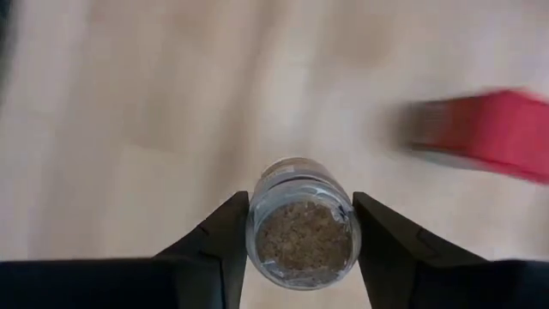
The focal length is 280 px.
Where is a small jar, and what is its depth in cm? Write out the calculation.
Pixel: (302, 226)
Edges: (247, 224), (358, 224)
Size in the image = 358 - 247 = 111 px
Physical size ≈ 3.5 cm
Distance from the camera = focal length × physical size / size in the image = 280 × 3.5 / 111 = 8.8 cm
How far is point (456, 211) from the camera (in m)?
0.240
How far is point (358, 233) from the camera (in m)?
0.089
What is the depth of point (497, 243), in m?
0.246
